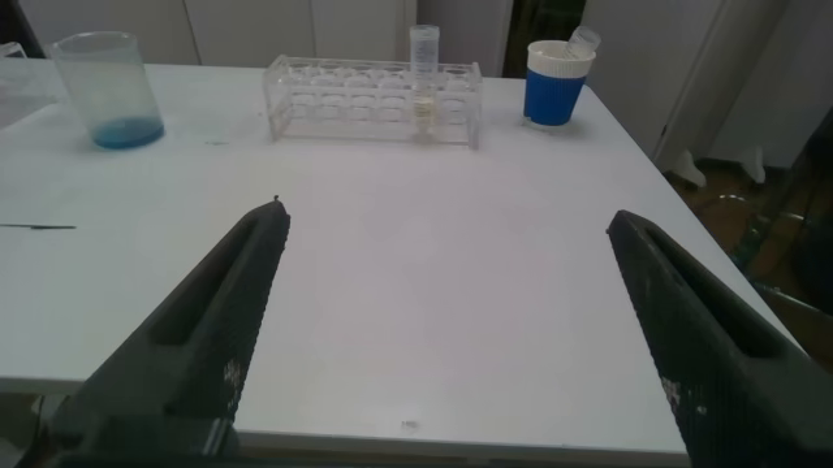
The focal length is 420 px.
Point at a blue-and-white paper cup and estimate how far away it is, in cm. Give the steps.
Position in the image: (556, 76)
Endpoints: (535, 123), (565, 42)
Size in the image = √((565 - 535)² + (123 - 42)²) = 86 px
Physical size ≈ 9.9 cm
Distance = focal length × physical size / size in the image = 420 × 9.9 / 86 = 48.3 cm
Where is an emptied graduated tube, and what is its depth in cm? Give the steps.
Position in the image: (423, 31)
Endpoints: (424, 25), (424, 134)
Size in the image = 134 - 25 = 109 px
Physical size ≈ 11.3 cm
Distance = focal length × physical size / size in the image = 420 × 11.3 / 109 = 43.5 cm
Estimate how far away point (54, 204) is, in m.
0.380
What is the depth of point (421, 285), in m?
0.318
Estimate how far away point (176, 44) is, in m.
1.353
